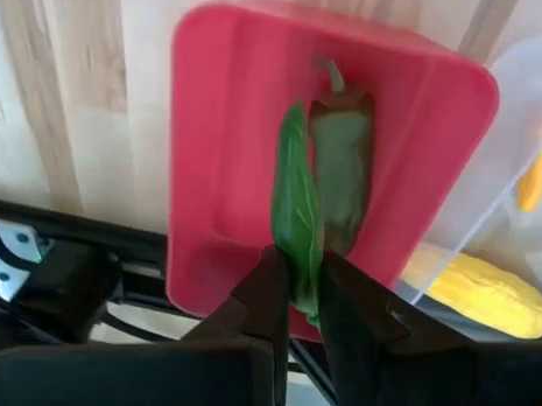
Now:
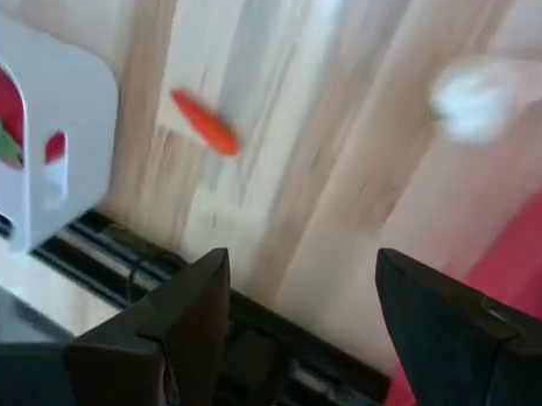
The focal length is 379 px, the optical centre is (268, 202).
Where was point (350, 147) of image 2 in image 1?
[53, 19]
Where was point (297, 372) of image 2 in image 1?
[126, 266]
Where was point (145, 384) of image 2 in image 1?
on the gripper
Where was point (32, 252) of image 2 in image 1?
out of view
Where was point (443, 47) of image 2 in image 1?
out of view
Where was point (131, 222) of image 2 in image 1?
out of view
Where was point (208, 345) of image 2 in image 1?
on the gripper
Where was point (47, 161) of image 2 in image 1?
out of view
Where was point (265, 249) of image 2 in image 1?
[44, 156]
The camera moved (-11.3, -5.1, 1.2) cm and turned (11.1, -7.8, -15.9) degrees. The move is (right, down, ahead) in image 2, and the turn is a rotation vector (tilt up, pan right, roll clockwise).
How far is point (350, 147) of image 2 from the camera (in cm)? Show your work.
Same point in image 1: (53, 19)
Lens distortion: small
With the camera's turn undone = (53, 19) rotated by (-11.1, 7.8, 15.9) degrees = (170, 72)
Parallax in x = 170 − 350 = -180 px
Pixels from centre = 170 − 268 = -98 px
Depth = (focal length × move right − pixels from centre × move ahead) ÷ parallax = (379 × (-11.3) − (-98) × 1.2) ÷ (-180) = (-4282.7 − (-117.6)) ÷ (-180) = -4165.1 ÷ (-180) = 23.1 cm
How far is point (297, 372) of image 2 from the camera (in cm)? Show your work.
Same point in image 1: (126, 266)
Lens distortion: small
With the camera's turn undone = (126, 266) rotated by (-11.1, 7.8, 15.9) degrees = (155, 304)
Parallax in x = 155 − 297 = -142 px
Pixels from centre = 155 − 268 = -113 px
Depth = (focal length × move right − pixels from centre × move ahead) ÷ parallax = (379 × (-11.3) − (-113) × 1.2) ÷ (-142) = (-4282.7 − (-135.6)) ÷ (-142) = -4147.1 ÷ (-142) = 29.2 cm
